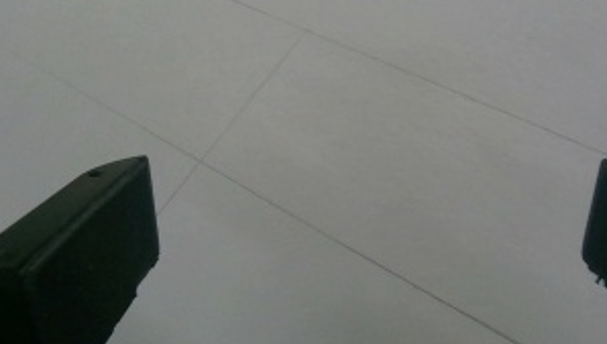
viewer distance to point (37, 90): 24.8 cm
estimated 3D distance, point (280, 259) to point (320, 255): 1.7 cm
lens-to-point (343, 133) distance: 21.2 cm
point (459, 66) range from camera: 21.9 cm
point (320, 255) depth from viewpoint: 18.9 cm
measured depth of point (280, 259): 19.0 cm
